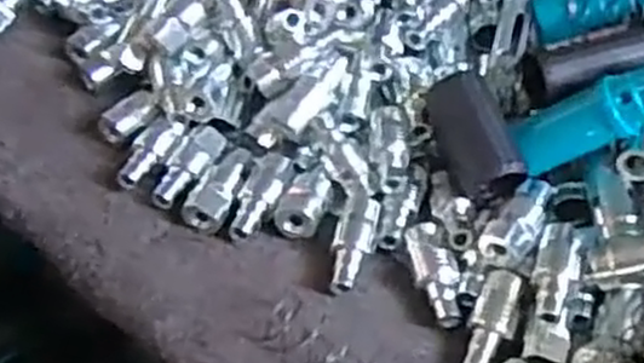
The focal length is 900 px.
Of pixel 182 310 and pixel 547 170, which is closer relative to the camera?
pixel 182 310

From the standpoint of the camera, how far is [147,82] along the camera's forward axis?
0.520 metres

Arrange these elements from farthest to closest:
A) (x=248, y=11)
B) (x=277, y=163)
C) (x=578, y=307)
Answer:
(x=248, y=11) > (x=277, y=163) > (x=578, y=307)

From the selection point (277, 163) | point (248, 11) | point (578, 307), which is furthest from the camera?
point (248, 11)

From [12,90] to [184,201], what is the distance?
15.1cm

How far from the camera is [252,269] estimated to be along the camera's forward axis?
455mm

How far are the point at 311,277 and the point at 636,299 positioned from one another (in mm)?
154

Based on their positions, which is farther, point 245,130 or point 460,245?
point 245,130

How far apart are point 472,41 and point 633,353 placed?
0.213m

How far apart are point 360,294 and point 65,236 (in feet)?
0.516

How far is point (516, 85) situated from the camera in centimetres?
51.1

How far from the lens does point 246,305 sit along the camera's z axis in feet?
1.445

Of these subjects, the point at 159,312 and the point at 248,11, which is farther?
the point at 248,11

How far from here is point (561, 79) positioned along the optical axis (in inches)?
18.14

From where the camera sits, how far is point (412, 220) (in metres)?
0.462

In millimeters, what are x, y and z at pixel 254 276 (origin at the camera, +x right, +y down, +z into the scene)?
(-34, 48, 452)

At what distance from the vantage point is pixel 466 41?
20.74 inches

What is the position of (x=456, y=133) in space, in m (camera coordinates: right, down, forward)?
(0.069, -0.025, 0.462)

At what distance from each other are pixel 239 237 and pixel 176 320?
54 mm

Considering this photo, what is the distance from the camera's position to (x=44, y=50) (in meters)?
0.565

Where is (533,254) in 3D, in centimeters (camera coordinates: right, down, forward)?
(10.0, 3.4, 42.8)

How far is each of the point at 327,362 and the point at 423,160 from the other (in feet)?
0.449

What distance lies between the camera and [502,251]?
1.409 ft
